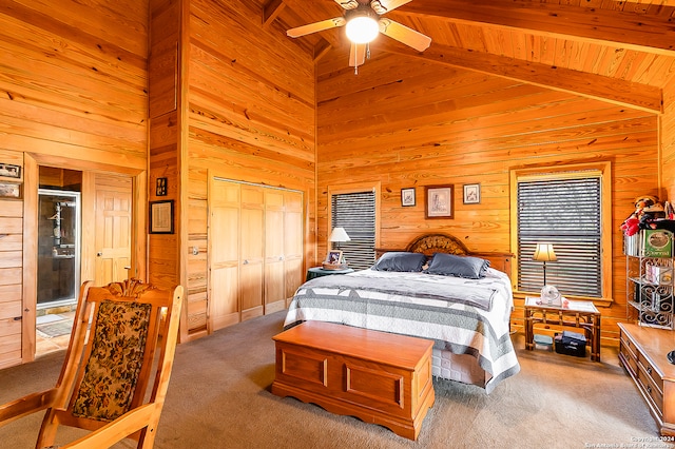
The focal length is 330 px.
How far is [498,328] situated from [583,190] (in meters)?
2.47

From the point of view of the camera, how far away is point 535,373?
10.1 ft

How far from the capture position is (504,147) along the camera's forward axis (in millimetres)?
4441

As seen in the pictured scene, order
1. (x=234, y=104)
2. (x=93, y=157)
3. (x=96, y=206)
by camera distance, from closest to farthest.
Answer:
1. (x=93, y=157)
2. (x=234, y=104)
3. (x=96, y=206)

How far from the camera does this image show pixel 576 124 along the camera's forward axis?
13.2 ft

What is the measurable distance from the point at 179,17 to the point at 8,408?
165 inches

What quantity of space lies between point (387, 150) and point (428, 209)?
1196mm

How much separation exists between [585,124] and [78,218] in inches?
291

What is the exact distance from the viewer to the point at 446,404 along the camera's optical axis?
2.55 m

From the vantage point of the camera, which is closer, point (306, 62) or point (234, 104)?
point (234, 104)

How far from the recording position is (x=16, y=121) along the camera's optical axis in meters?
3.21

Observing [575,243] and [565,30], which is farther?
[575,243]

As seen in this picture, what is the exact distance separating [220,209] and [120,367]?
3.12 meters

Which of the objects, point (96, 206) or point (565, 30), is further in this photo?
point (96, 206)

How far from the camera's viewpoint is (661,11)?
2467 mm

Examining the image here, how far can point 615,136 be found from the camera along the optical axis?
382cm

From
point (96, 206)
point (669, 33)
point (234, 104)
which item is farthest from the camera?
point (96, 206)

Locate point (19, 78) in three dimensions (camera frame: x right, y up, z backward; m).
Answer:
(-3.12, 1.43, -3.22)

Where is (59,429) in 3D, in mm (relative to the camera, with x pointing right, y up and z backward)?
(-1918, -1416, -2268)

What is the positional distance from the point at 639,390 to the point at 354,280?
2496mm

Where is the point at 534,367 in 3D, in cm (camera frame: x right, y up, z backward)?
(193, -140, -322)

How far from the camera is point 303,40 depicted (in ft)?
18.9

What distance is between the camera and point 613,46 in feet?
9.50
